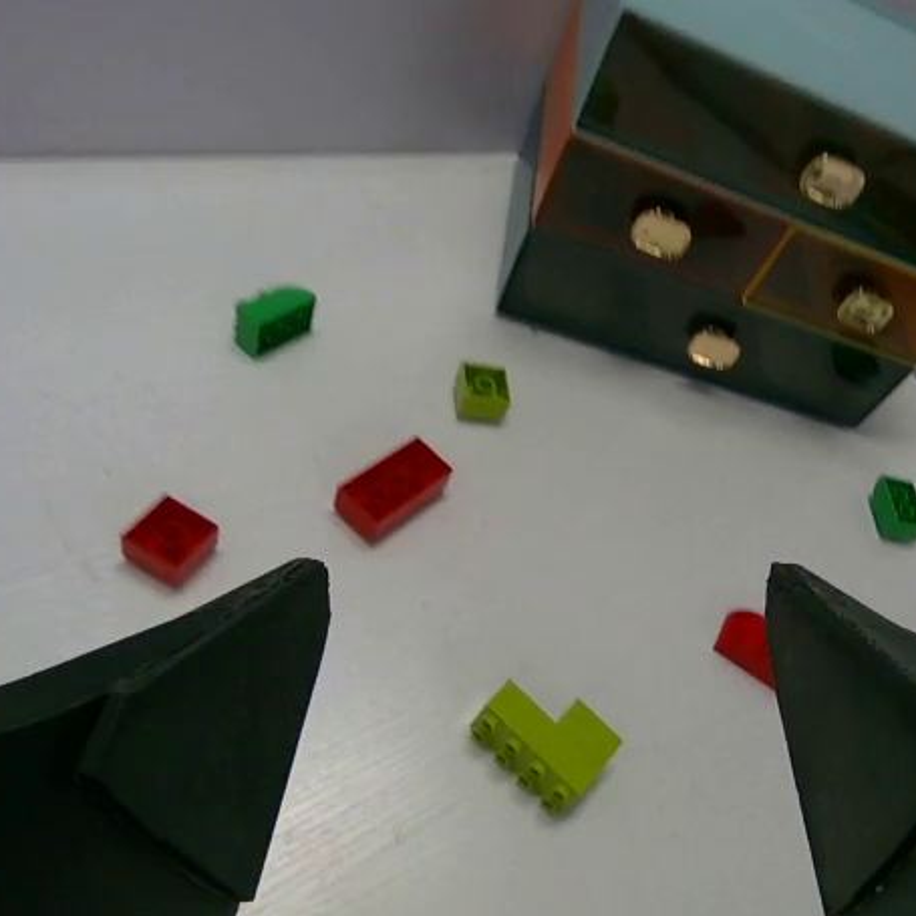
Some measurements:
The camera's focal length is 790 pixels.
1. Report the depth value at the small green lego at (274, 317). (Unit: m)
0.479
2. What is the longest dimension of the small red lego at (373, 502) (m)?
0.066
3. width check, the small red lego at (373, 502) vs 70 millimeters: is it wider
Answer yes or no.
No.
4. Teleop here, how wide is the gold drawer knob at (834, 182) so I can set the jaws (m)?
0.038
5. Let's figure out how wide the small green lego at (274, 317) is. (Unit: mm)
33
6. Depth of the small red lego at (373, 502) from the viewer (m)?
0.439
